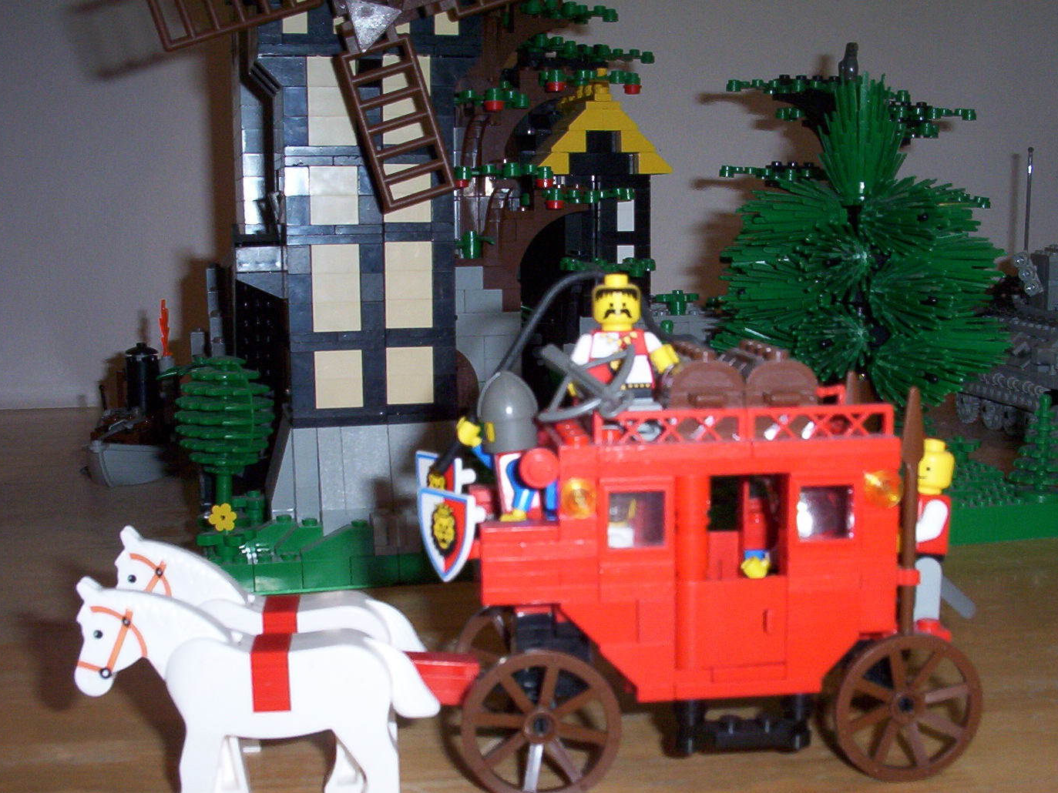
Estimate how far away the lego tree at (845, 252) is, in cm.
55.5
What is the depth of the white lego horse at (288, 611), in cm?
32.0
